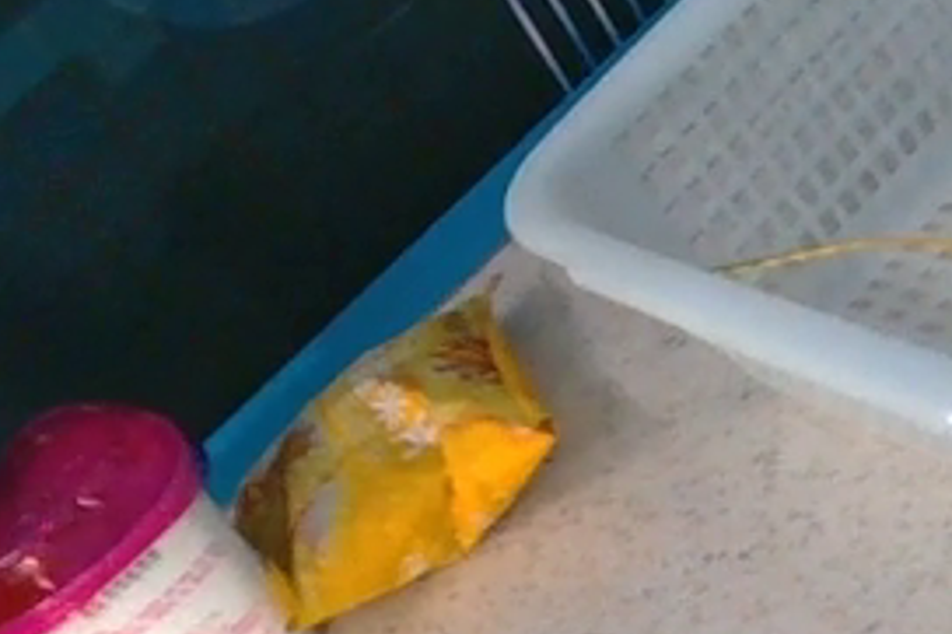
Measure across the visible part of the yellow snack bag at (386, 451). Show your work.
Real size ~ 8.1 cm
Opposite edges: (345, 375), (448, 566)
Size in the image = sqrt((448 - 345)**2 + (566 - 375)**2) = 217 px
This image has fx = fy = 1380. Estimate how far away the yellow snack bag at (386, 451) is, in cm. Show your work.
Depth = focal length * real size / size in the image = 1380 * 8.1 / 217 = 51.5 cm
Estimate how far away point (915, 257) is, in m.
0.457
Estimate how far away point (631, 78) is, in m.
0.435
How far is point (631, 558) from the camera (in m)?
0.445
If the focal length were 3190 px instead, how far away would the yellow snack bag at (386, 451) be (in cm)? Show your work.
Depth = focal length * real size / size in the image = 3190 * 8.1 / 217 = 119.1 cm
